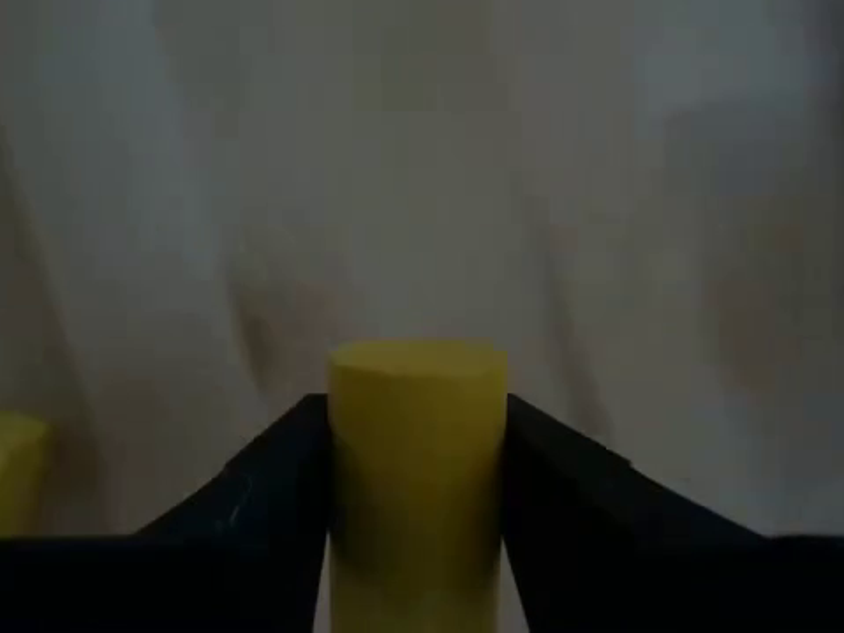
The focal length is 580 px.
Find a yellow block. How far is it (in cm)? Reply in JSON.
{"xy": [416, 392], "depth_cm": 7.9}
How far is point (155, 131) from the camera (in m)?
0.146
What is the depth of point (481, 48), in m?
0.163
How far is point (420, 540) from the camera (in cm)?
8.1
